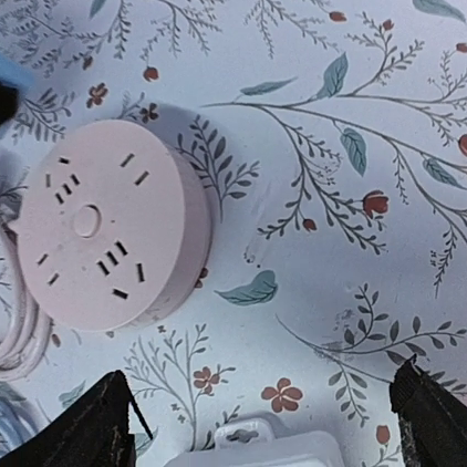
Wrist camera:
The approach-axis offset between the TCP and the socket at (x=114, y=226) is 7.4 centimetres.
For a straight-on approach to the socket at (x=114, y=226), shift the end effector 6.3 centimetres left and 1.0 centimetres up.
